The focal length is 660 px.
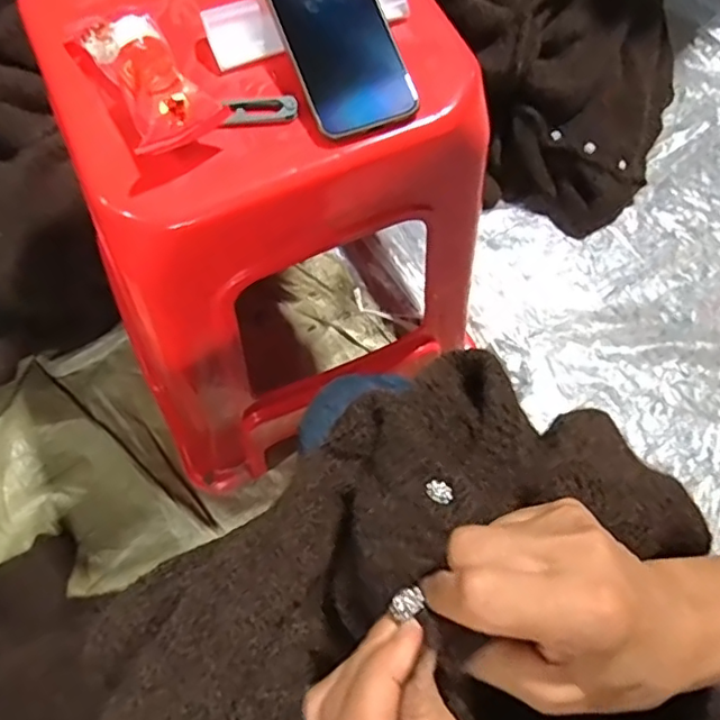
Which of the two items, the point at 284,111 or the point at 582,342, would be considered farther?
the point at 582,342

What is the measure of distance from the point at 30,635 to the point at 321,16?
73.4 centimetres

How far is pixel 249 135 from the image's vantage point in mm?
458

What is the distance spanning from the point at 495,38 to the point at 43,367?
2.477 ft

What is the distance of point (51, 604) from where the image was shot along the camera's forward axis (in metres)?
0.797

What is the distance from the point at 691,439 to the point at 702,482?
0.058 m

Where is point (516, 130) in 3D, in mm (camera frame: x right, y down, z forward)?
(231, -339, 963)

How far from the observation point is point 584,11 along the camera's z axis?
3.025ft

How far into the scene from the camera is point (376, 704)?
240 mm

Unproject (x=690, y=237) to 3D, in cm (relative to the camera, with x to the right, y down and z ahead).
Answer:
(51.6, -19.2, 103.3)

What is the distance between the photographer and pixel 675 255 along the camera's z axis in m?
1.022

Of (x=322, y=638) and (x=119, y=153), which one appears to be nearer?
(x=322, y=638)

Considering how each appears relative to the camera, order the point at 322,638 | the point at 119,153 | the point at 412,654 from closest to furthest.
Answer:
the point at 412,654
the point at 322,638
the point at 119,153

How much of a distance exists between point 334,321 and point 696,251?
22.88 inches

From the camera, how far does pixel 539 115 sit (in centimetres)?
94.0

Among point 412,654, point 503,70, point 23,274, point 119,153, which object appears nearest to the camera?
point 412,654

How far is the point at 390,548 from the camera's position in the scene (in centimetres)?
31.9

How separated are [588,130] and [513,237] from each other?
0.604ft

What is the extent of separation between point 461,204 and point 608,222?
576 millimetres

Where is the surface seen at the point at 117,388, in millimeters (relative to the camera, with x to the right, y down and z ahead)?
(-335, 38, 900)

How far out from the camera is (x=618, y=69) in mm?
964

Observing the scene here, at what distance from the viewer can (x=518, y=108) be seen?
0.939 meters

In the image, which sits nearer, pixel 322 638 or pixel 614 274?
pixel 322 638
